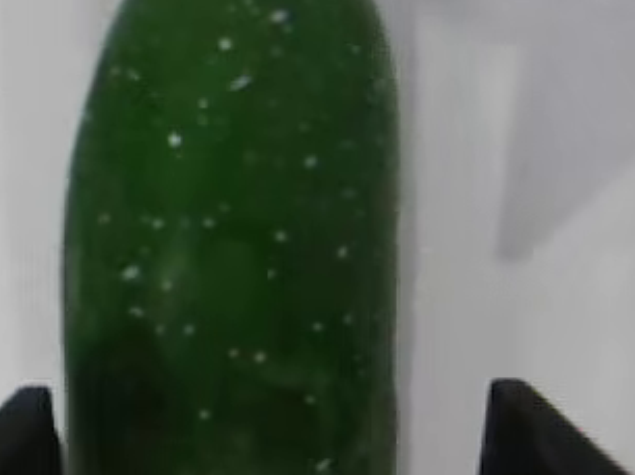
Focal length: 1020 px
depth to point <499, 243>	6.0 in
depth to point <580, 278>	6.1 in
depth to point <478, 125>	5.8 in
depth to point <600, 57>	5.7 in
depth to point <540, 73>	5.8 in
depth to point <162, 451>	3.8 in
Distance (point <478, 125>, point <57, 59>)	2.4 in
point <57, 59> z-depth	5.8 in
